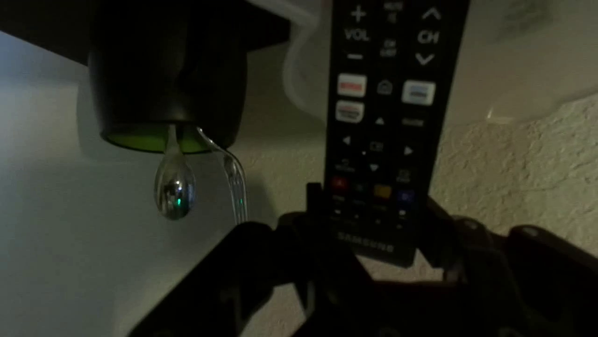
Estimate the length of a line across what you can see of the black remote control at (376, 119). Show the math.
Real size ≈ 4.2 cm
Edges: (328, 109), (440, 134)
Apparent size = √((440 − 328)² + (134 − 109)²) = 115 px
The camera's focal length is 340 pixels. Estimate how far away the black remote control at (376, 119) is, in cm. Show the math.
Depth = focal length × real size ÷ apparent size = 340 × 4.2 ÷ 115 = 12.4 cm
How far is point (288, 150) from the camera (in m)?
0.299
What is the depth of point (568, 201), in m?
0.217
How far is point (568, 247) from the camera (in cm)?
11.2
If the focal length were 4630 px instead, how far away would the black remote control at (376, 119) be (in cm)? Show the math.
Depth = focal length × real size ÷ apparent size = 4630 × 4.2 ÷ 115 = 169.1 cm
